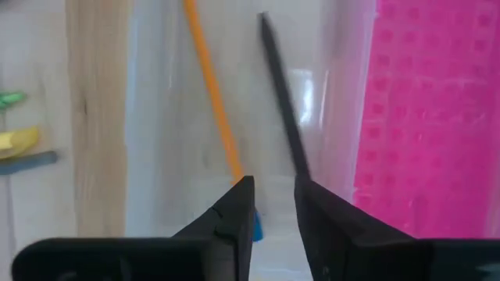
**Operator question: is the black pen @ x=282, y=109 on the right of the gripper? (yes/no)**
yes

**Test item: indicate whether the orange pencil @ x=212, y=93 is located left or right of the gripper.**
left

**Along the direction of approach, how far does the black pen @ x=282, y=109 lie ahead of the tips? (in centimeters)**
approx. 7.8 centimeters

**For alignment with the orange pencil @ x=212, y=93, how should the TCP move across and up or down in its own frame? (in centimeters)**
left 3.6 centimeters and up 2.6 centimeters

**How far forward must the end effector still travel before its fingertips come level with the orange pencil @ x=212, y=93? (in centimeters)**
approx. 7.7 centimeters

